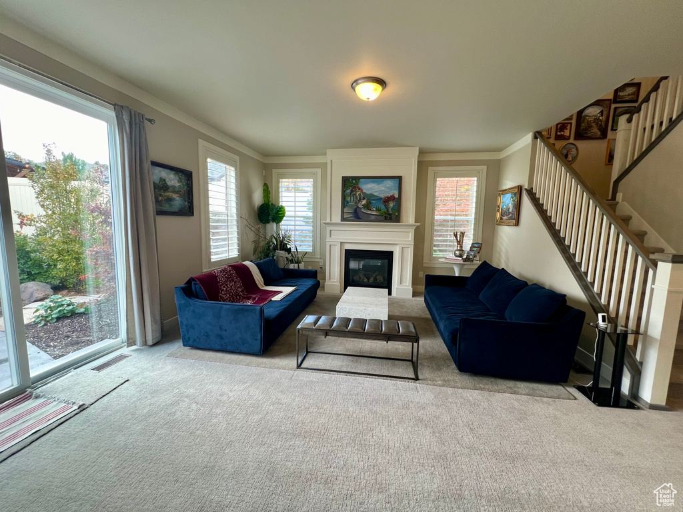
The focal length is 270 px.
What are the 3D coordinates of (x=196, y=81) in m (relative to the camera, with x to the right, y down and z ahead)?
(-1.41, -1.70, 2.66)

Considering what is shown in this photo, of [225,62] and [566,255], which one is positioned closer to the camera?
[225,62]

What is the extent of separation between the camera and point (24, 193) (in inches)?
83.0

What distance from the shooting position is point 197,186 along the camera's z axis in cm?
380

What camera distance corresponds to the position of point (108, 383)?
2256 millimetres

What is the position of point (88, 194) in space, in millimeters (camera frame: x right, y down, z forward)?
(-2391, -583, 2576)

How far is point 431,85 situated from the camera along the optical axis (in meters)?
2.64

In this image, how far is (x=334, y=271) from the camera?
5391mm

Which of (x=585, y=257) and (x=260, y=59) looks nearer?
(x=260, y=59)

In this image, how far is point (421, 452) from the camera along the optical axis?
164 cm

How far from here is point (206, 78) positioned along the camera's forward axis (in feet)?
8.54

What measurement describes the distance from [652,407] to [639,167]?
2.98 m

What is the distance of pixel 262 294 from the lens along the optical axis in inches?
148

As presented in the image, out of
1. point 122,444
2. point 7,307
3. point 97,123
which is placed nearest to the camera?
point 122,444

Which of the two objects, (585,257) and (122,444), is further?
(585,257)

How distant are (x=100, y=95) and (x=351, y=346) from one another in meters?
3.49

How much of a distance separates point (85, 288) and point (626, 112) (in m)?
7.22

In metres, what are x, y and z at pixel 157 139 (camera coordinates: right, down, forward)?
(-2.12, -1.35, 3.15)

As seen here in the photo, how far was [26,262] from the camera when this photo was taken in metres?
2.14

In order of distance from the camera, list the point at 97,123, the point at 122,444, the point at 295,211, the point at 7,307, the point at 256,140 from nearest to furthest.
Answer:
the point at 122,444, the point at 7,307, the point at 97,123, the point at 256,140, the point at 295,211

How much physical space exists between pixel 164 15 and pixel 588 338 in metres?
4.54

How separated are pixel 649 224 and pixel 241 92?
16.1ft

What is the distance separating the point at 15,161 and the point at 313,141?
3.46 metres
